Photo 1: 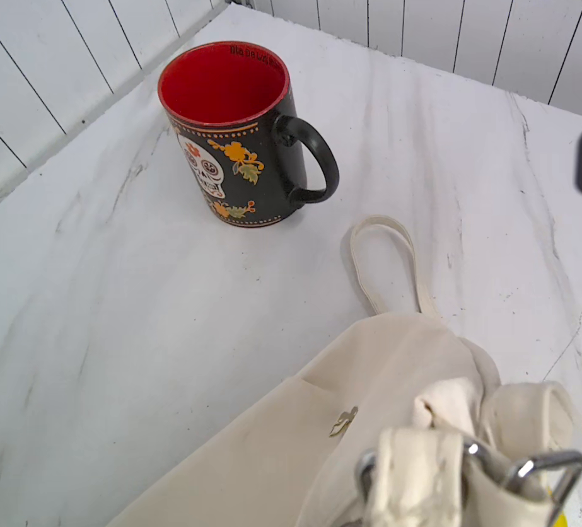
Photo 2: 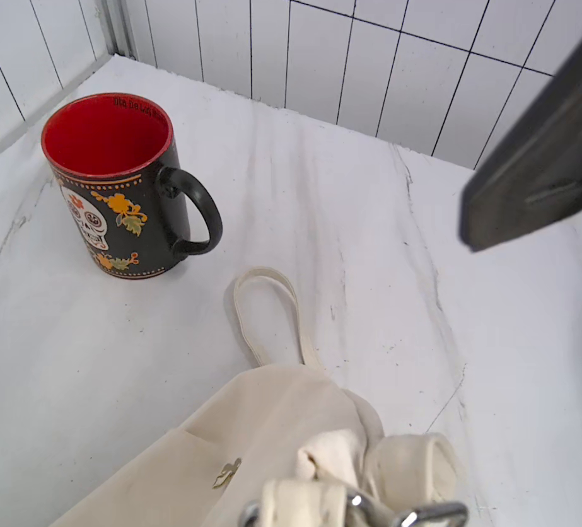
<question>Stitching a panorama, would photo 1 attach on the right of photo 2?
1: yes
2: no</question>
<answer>2</answer>
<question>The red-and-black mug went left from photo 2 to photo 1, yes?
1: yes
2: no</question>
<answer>2</answer>
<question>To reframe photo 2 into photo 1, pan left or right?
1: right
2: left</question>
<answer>2</answer>
